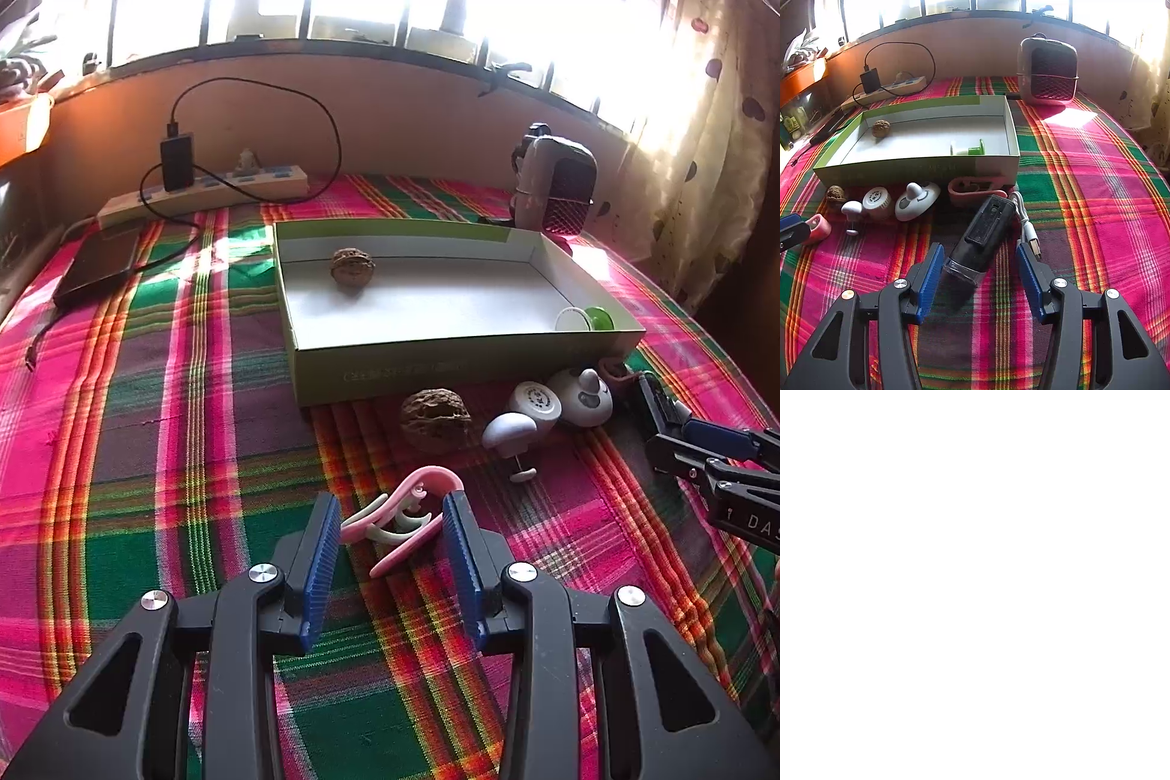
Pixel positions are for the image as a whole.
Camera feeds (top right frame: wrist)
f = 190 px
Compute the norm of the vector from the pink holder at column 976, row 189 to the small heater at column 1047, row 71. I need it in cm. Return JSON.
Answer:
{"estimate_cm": 25.4}
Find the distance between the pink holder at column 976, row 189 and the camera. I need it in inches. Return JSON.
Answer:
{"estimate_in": 6.1}
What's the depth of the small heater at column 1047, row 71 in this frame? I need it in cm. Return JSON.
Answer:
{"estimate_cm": 24.6}
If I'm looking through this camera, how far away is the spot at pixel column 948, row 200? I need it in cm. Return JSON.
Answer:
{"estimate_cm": 16.5}
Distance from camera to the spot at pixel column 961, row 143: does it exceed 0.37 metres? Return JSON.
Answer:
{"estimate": false}
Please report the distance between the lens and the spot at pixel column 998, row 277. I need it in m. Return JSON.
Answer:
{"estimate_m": 0.119}
